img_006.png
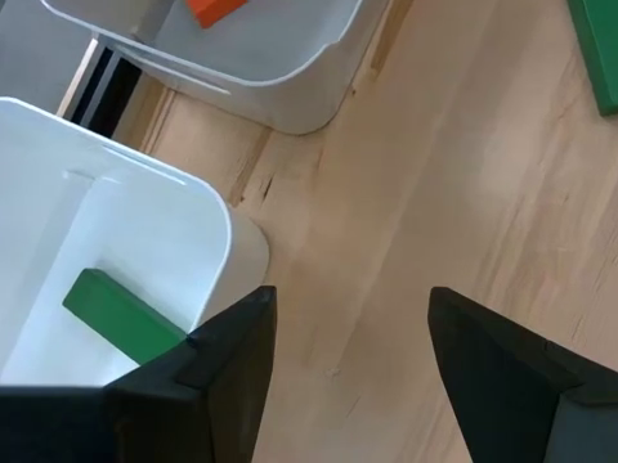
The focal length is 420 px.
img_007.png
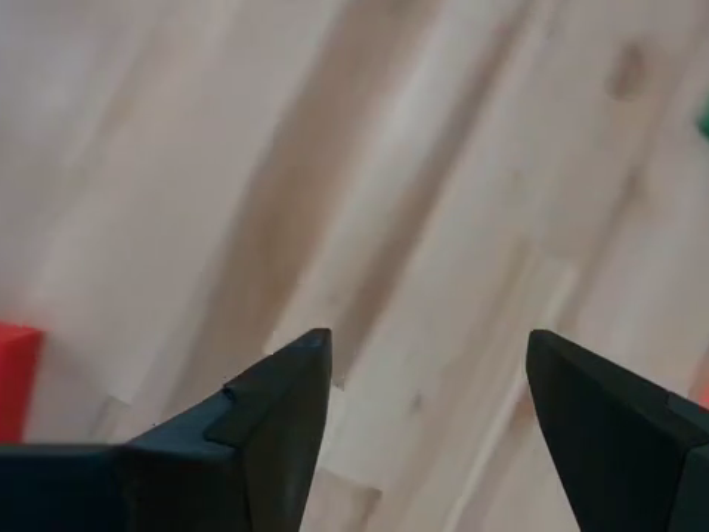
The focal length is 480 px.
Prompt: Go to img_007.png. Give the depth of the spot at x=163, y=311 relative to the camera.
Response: 22.6 cm

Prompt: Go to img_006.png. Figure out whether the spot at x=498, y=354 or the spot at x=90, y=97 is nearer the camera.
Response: the spot at x=498, y=354

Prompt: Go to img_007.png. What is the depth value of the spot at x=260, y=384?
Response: 7.6 cm

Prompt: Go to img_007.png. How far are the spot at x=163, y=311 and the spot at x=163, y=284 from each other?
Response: 1.2 cm

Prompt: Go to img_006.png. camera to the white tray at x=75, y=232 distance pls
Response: 25.3 cm

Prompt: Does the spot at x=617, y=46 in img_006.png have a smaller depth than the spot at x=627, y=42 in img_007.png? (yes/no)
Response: yes

